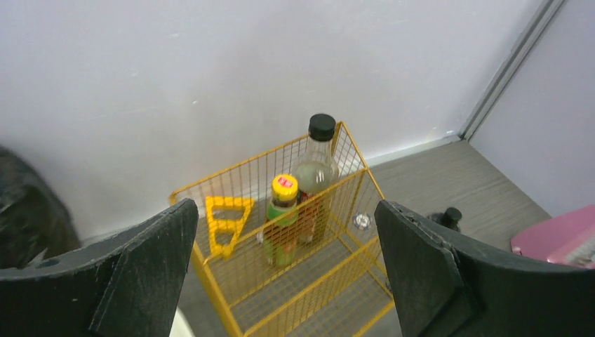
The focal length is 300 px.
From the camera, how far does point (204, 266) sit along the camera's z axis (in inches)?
12.83

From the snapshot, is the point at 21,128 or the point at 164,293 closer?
the point at 164,293

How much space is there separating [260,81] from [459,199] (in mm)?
511

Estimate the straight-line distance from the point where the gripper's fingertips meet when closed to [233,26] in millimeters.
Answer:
335

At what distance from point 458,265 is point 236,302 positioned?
0.467 metres

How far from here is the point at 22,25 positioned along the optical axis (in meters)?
0.312

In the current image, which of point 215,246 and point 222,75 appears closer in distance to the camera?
point 222,75

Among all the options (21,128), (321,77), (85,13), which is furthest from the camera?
(321,77)

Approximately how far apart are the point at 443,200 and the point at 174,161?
22.13 inches

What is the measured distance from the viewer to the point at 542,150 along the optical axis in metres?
0.694

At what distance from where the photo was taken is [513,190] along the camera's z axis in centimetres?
71.1

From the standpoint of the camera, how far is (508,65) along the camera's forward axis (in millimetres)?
700

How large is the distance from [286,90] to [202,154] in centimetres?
18.3

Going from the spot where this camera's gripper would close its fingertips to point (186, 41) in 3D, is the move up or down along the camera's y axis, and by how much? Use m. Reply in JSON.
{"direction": "up", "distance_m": 0.183}

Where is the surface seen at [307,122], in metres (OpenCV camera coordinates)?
(0.020, -0.090, 0.582)

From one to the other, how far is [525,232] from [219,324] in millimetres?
585

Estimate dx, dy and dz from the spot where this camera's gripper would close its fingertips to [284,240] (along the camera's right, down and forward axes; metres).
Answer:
(-0.015, 0.083, 0.285)

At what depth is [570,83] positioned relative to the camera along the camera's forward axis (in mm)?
621

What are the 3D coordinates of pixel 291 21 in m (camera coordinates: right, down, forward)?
(-0.008, -0.210, 0.428)

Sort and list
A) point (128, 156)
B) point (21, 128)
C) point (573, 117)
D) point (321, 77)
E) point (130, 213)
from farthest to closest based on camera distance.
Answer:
point (573, 117) > point (130, 213) > point (321, 77) > point (128, 156) > point (21, 128)

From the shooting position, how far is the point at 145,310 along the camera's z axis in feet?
0.302

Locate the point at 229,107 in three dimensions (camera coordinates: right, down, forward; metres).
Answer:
(-0.109, -0.100, 0.485)

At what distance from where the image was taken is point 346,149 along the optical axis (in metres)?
0.695

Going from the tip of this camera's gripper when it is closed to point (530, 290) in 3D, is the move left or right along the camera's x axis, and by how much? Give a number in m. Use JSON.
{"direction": "right", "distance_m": 0.047}

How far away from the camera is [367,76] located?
1.837 ft

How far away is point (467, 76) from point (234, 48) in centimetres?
54.7

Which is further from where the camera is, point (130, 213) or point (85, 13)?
point (130, 213)
